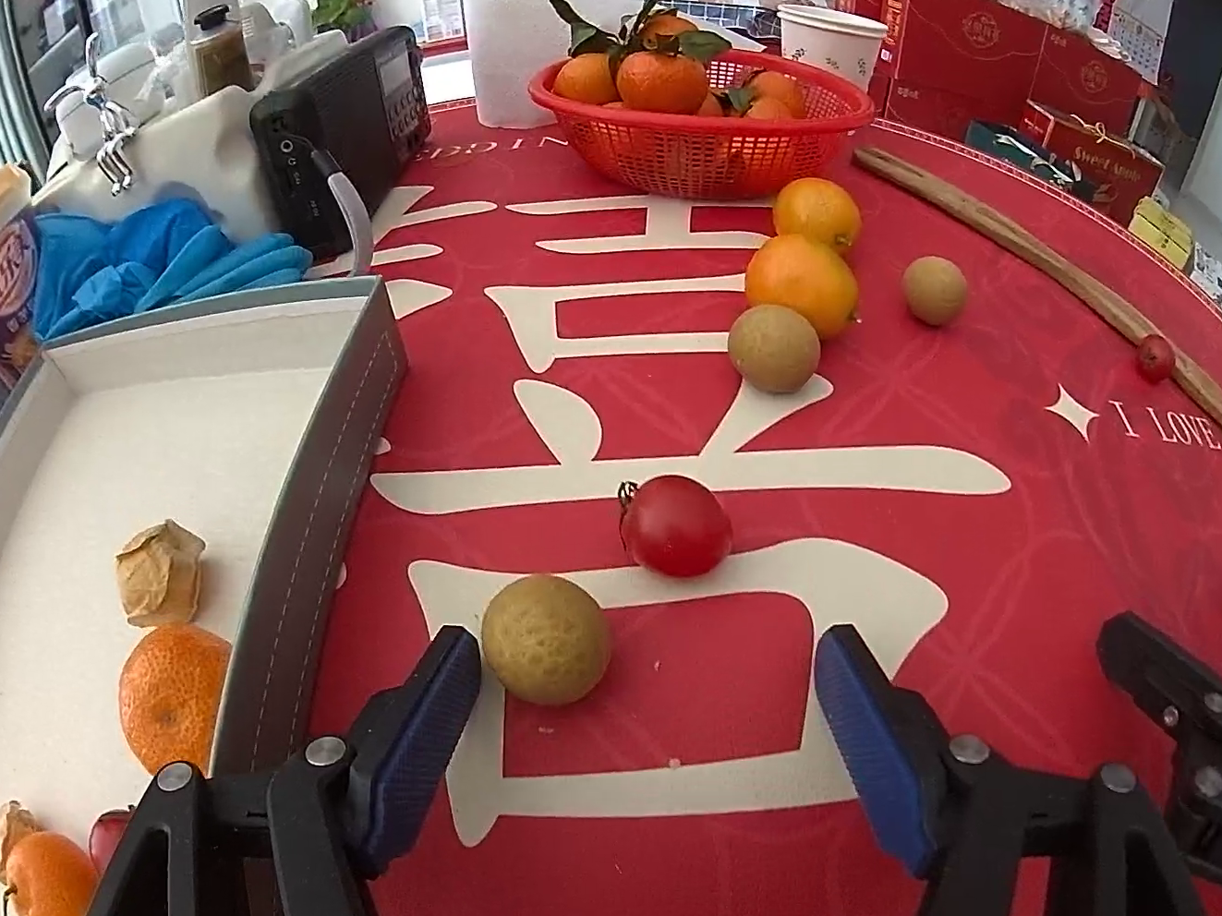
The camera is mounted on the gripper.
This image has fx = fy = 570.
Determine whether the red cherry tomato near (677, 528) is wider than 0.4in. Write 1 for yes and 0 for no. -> 1
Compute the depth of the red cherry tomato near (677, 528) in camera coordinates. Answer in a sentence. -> The distance between the lens and the red cherry tomato near (677, 528) is 4.7in.
